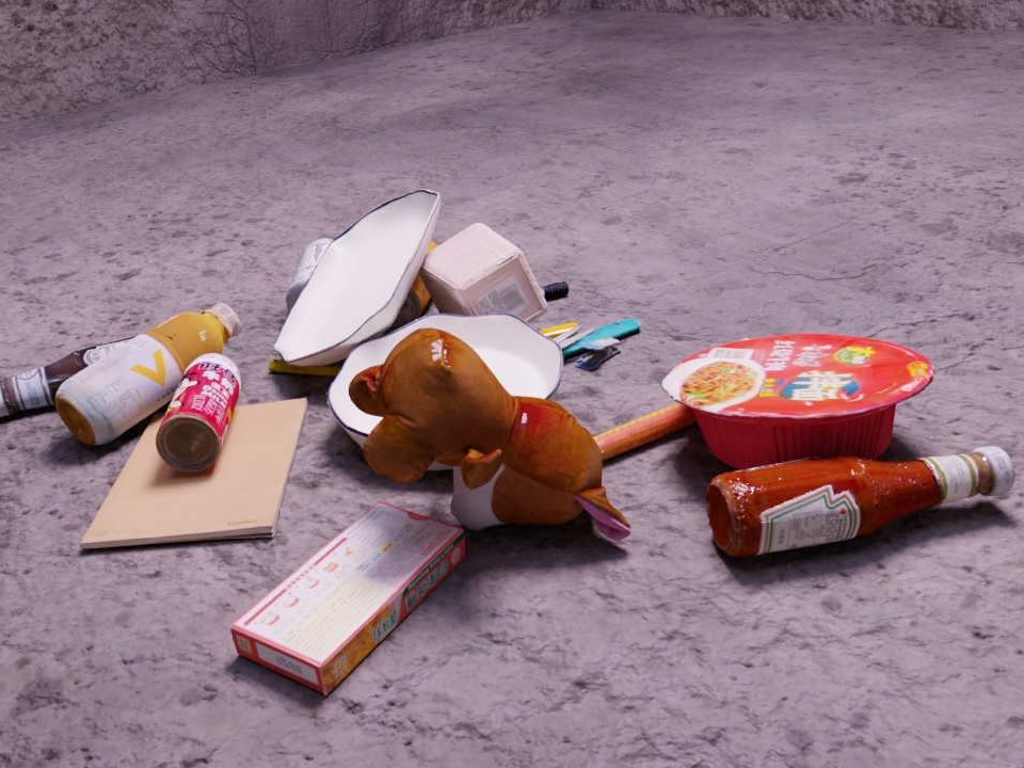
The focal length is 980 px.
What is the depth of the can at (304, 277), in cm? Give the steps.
Opposite edges: (328, 237), (286, 309)
Physical size ~ 9.7 cm
Size in the image = sqrt((328 - 286)**2 + (309 - 237)**2) = 83 px
Distance from the camera = focal length * physical size / size in the image = 980 * 9.7 / 83 = 114.5 cm
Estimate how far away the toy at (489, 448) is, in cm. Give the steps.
Opposite edges: (363, 369), (622, 540)
Physical size ~ 22.1 cm
Size in the image = sqrt((622 - 363)**2 + (540 - 369)**2) = 310 px
Distance from the camera = focal length * physical size / size in the image = 980 * 22.1 / 310 = 69.9 cm
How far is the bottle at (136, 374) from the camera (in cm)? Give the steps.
Opposite edges: (67, 428), (236, 313)
Physical size ~ 19.4 cm
Size in the image = sqrt((236 - 67)**2 + (428 - 313)**2) = 204 px
Distance from the camera = focal length * physical size / size in the image = 980 * 19.4 / 204 = 93.2 cm
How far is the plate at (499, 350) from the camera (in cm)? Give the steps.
Opposite edges: (328, 403), (556, 344)
Physical size ~ 20.7 cm
Size in the image = sqrt((556 - 328)**2 + (403 - 344)**2) = 236 px
Distance from the camera = focal length * physical size / size in the image = 980 * 20.7 / 236 = 86.0 cm
